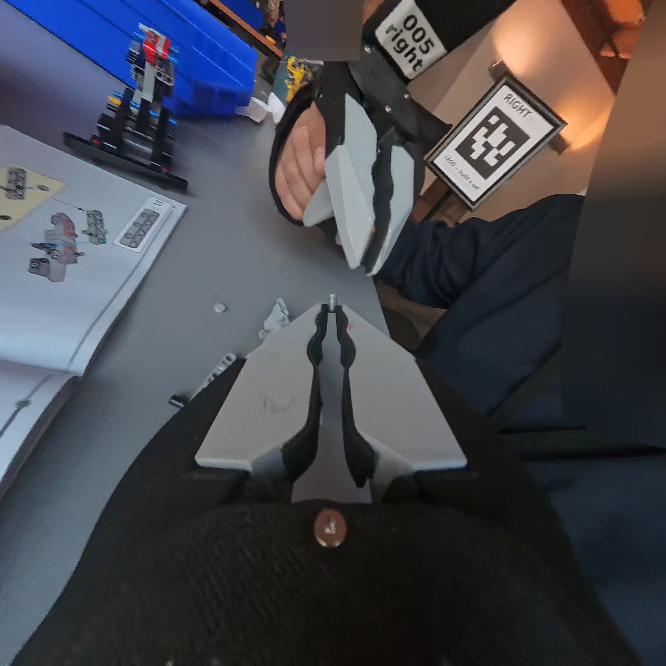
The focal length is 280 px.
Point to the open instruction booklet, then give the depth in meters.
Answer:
(72, 281), 0.162 meters

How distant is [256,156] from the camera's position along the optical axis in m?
0.45

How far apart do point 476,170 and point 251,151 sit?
78.9 cm

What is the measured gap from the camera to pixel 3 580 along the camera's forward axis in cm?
9.3

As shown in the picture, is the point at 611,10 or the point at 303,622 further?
the point at 611,10

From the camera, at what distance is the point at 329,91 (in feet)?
0.50

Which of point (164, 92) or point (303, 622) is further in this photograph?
point (164, 92)

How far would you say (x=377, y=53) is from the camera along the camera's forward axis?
0.19m

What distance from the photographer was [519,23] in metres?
3.64

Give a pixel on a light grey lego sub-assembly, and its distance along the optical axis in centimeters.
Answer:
[276, 317], 22.1 centimeters

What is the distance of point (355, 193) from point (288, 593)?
0.508 ft

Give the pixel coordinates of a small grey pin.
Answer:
(331, 299)

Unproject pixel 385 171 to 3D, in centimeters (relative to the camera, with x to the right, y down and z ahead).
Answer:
(3.3, -10.0, 17.4)

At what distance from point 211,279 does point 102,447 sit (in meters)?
0.14

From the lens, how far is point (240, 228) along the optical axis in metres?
0.30

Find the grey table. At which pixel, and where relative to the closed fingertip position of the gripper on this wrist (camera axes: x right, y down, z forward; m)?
(223,252), offset (-0.101, -0.059, 0.106)

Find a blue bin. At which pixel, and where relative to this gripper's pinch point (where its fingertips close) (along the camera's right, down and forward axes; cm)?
(201, 61), offset (-22.4, -44.8, 32.5)

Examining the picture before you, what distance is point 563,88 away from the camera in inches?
157.53

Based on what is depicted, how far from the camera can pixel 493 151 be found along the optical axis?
2.879 ft

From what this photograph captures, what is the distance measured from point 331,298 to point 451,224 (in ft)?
16.62

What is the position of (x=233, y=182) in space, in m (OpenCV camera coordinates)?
(-0.126, -0.191, 0.354)

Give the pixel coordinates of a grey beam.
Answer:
(218, 369)

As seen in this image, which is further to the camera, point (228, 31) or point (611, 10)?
point (611, 10)
